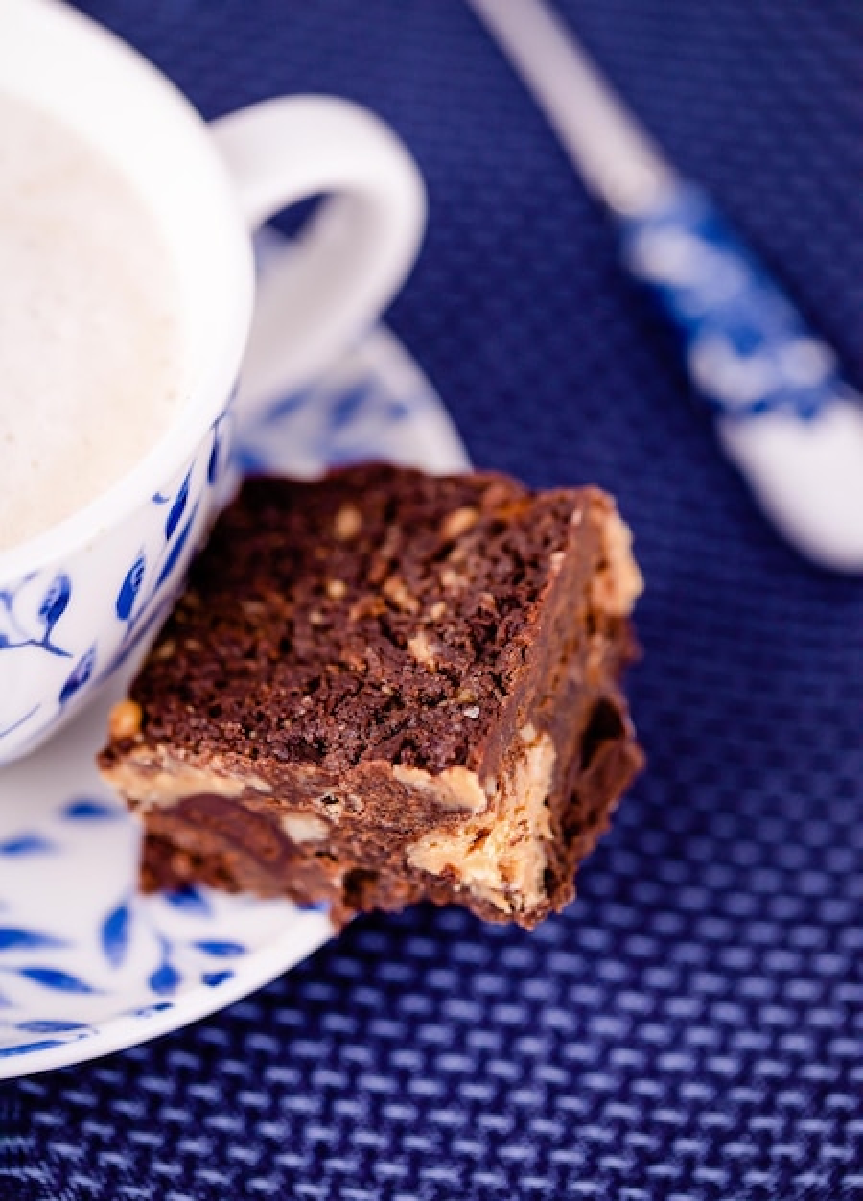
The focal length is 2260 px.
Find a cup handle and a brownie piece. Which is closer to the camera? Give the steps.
Cup handle: at (334, 235), depth ≈ 31.0 cm
Brownie piece: at (388, 695), depth ≈ 25.7 cm
Depths: 25.7 < 31.0
Answer: brownie piece
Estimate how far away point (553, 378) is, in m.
0.329
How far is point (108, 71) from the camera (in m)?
0.277
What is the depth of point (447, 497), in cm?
28.1
